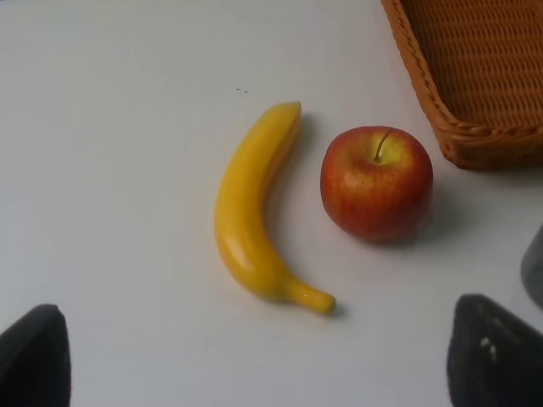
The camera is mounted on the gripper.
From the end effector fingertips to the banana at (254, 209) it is 30 centimetres.
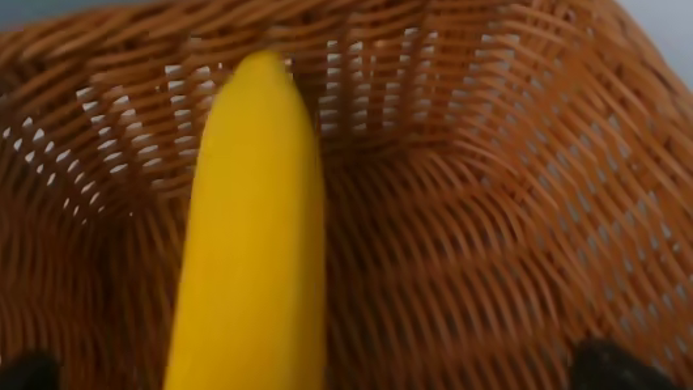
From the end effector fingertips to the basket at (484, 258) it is 12 centimetres.
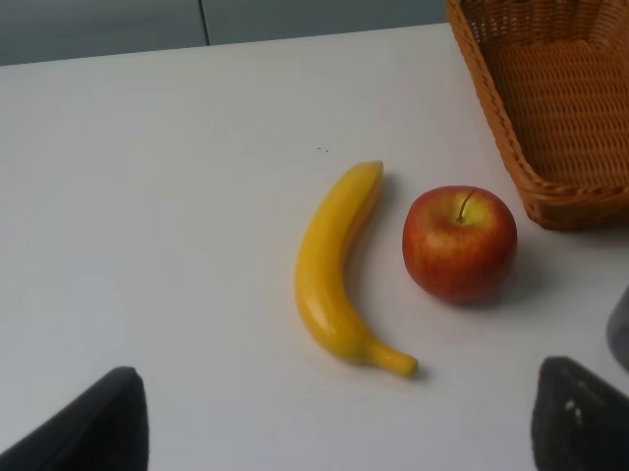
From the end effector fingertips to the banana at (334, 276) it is 30 centimetres.
